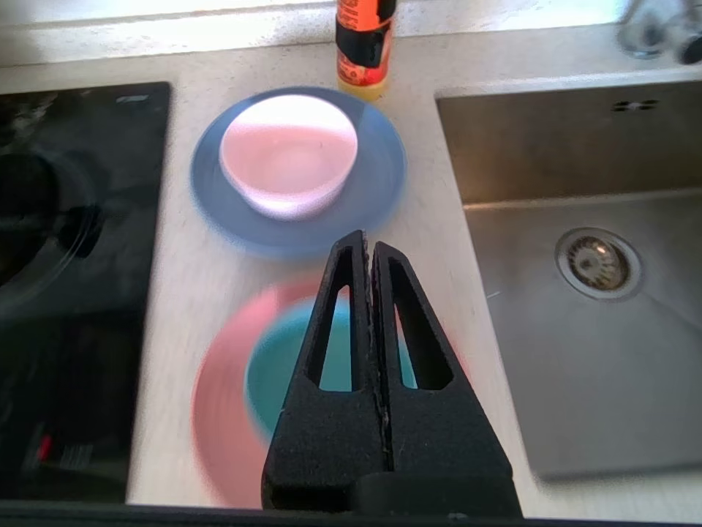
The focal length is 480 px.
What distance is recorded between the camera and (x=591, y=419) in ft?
1.94

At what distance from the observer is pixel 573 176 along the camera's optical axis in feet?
2.30

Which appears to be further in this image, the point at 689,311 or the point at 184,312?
the point at 689,311

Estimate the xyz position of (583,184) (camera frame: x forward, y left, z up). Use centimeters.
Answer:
(71.7, -33.7, 11.6)

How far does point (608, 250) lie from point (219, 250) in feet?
1.85

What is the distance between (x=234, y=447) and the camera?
1.113 feet

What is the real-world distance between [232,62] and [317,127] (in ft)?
0.59

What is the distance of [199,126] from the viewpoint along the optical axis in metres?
0.50

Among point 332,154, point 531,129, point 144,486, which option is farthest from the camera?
point 531,129

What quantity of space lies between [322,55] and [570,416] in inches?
20.68

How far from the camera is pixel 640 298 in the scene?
673 mm

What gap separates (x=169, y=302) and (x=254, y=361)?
0.13 m

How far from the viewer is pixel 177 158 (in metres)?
0.47

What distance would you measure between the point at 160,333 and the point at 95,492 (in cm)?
12.6

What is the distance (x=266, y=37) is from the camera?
0.56 m

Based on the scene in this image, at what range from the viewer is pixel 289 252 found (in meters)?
0.41

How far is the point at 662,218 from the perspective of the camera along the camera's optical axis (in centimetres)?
73.6

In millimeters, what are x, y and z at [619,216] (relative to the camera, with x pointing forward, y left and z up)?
(734, -398, 70)

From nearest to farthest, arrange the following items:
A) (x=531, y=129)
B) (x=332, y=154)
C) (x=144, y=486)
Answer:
(x=144, y=486)
(x=332, y=154)
(x=531, y=129)

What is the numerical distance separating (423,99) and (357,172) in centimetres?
13.8

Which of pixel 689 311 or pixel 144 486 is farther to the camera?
pixel 689 311

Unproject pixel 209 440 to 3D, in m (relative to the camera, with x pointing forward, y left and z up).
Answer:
(0.332, 0.102, -0.127)

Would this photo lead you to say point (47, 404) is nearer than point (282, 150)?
Yes
